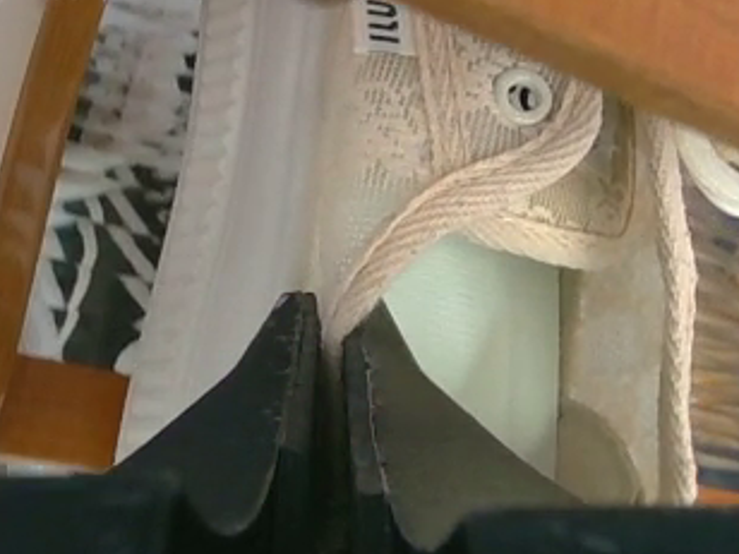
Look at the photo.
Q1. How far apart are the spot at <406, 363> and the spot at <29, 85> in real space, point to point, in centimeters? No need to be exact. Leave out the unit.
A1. 10

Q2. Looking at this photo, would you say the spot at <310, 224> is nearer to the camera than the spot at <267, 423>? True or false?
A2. False

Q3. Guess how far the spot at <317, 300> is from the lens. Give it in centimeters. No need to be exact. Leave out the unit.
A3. 13

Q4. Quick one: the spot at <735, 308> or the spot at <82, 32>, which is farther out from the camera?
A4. spot at <735, 308>

